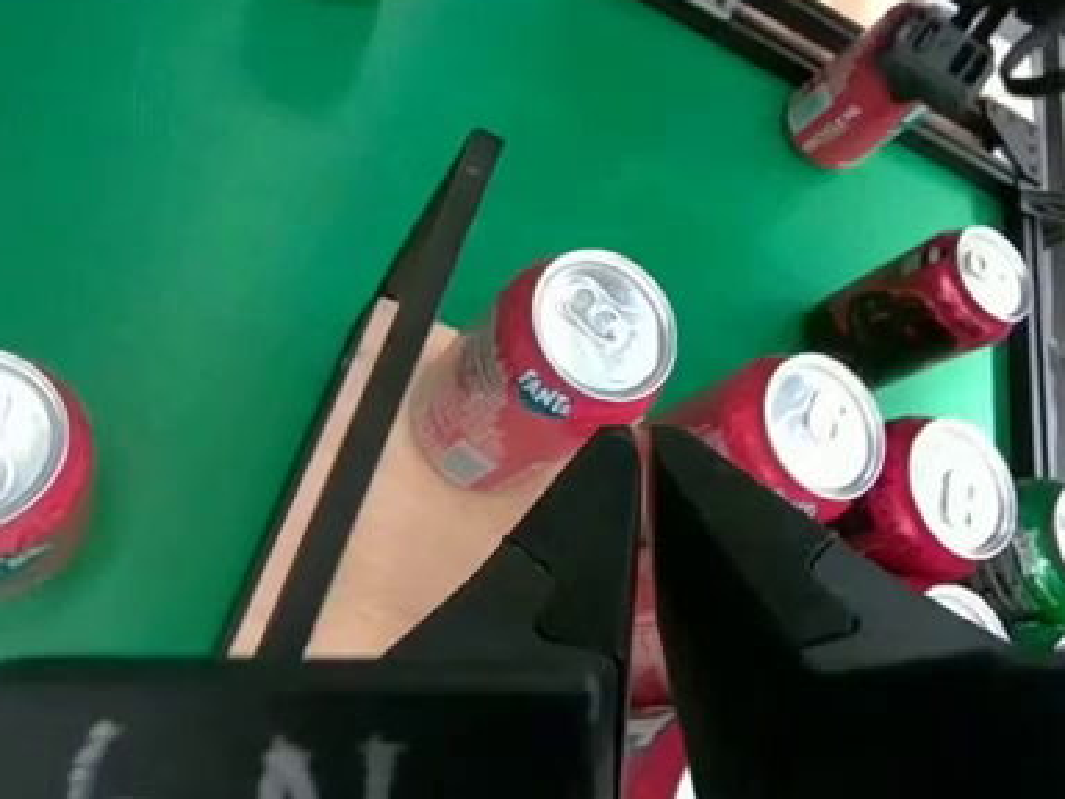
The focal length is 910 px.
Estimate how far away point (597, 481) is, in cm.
8.8
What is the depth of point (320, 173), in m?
0.459
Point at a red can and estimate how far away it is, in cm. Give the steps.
Pixel: (938, 306)
Endpoints: (894, 262), (947, 356)
Span in the image = sqrt((947 - 894)^2 + (356 - 262)^2) = 108 px
Actual span ≈ 5.8 cm
Distance from the camera = focal length * actual span / span in the image = 910 * 5.8 / 108 = 48.9 cm
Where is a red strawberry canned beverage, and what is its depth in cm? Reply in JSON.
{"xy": [930, 522], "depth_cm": 33.2}
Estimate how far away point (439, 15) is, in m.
0.530
